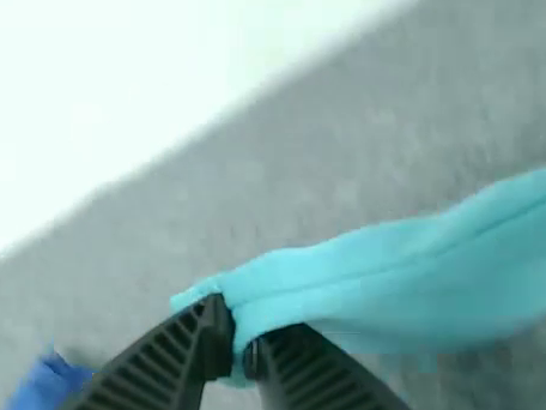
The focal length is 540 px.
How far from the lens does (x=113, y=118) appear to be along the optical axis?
51.7 cm

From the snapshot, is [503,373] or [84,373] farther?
[84,373]

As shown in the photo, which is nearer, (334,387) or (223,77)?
(334,387)

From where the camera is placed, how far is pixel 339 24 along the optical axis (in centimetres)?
54.9

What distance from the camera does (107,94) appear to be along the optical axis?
50.0 centimetres

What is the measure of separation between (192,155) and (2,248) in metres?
0.22

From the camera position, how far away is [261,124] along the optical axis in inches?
21.50

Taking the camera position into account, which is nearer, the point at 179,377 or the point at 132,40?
the point at 179,377

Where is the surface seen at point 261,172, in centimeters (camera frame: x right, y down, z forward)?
(-1.1, -3.1, 51.1)

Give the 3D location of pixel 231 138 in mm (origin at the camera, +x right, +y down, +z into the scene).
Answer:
(-42, -67, 549)

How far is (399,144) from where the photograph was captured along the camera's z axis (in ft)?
1.56

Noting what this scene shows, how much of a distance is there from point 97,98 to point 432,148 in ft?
0.99

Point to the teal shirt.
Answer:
(444,279)

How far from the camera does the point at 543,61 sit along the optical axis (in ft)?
1.55

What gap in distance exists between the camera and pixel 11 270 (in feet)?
1.81

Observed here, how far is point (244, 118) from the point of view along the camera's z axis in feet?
1.83

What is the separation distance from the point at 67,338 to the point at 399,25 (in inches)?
17.23

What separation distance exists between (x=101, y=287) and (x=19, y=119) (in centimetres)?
16.7
